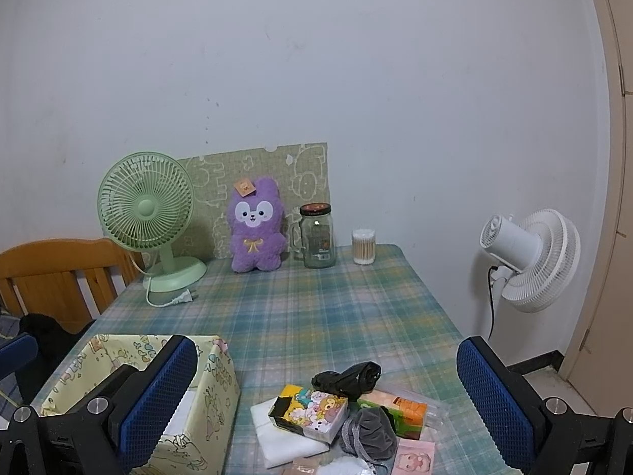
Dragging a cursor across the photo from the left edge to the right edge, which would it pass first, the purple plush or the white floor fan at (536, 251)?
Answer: the purple plush
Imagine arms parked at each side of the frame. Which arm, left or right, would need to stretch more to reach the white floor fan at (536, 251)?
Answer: left
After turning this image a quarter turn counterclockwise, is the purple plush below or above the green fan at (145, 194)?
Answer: above
